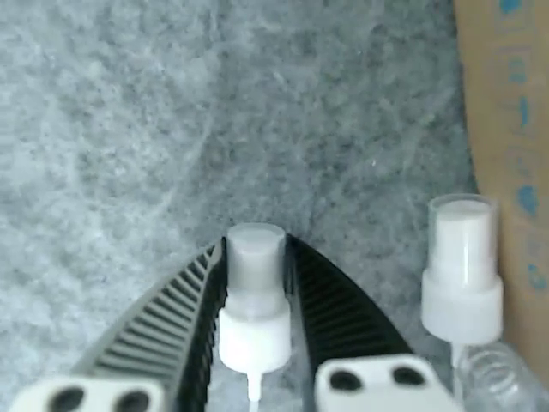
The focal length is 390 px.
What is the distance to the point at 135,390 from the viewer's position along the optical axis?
72mm

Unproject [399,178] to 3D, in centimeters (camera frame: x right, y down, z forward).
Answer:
(4.0, -0.9, 12.4)

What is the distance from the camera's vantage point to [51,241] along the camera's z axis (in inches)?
5.14

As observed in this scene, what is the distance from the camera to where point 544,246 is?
0.092 metres

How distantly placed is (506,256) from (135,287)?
11.8cm

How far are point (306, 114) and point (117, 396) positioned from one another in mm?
89

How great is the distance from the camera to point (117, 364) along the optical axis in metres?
0.081

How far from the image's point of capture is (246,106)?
12.0 cm

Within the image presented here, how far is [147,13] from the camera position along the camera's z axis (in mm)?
114

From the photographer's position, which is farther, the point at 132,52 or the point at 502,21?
the point at 132,52

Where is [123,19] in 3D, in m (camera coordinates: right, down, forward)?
(-0.044, -0.056, 0.115)

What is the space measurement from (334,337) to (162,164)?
2.94 inches

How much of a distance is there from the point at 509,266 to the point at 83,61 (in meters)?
0.139

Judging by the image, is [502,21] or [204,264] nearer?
[502,21]

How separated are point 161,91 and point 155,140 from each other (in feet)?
0.049

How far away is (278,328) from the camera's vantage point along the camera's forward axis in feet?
0.390

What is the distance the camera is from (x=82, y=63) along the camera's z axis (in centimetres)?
11.8

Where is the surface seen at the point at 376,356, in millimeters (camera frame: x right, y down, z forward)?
(22, 32, 83)

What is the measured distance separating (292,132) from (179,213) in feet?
0.148

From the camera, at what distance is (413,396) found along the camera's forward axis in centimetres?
7.2
